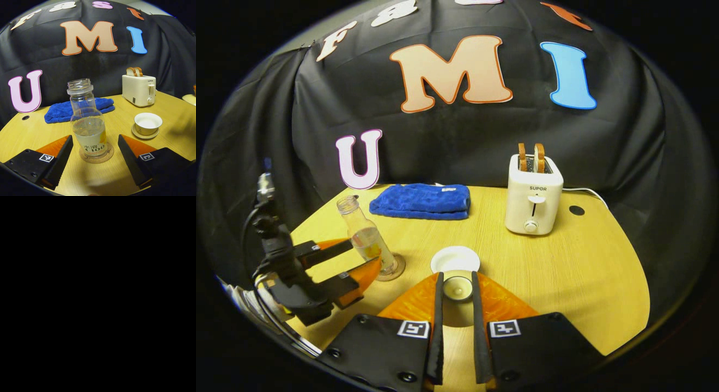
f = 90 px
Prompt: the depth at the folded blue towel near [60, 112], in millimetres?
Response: around 358 mm

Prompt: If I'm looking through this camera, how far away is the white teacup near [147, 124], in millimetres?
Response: around 218 mm

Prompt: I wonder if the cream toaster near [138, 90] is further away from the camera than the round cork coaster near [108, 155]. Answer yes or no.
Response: yes

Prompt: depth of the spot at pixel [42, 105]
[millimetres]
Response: around 497 mm

